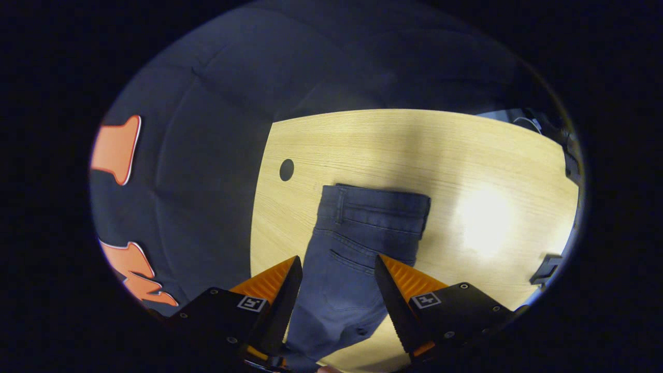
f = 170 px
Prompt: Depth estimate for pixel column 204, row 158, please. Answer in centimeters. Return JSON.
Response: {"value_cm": 29.4}

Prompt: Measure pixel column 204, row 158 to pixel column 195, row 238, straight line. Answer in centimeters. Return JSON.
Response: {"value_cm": 23.7}

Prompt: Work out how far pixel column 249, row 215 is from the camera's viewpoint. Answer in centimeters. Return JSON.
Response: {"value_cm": 44.5}

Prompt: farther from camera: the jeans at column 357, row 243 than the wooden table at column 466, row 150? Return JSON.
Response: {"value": true}

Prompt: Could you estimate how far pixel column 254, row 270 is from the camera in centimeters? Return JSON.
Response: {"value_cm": 45.4}

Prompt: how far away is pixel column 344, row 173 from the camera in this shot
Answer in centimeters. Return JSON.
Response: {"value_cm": 26.7}

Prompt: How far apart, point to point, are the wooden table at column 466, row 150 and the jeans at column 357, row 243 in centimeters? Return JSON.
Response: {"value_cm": 21.3}

